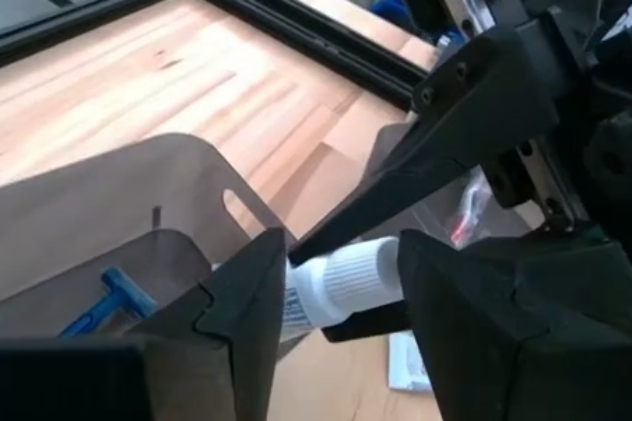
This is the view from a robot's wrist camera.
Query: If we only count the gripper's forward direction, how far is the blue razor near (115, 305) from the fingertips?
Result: 0.114 m
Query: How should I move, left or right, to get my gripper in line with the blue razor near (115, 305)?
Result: left
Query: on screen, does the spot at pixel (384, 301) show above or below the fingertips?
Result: below
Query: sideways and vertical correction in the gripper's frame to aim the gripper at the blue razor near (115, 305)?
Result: left by 0.116 m / down by 0.100 m
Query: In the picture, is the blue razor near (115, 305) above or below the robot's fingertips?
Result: below
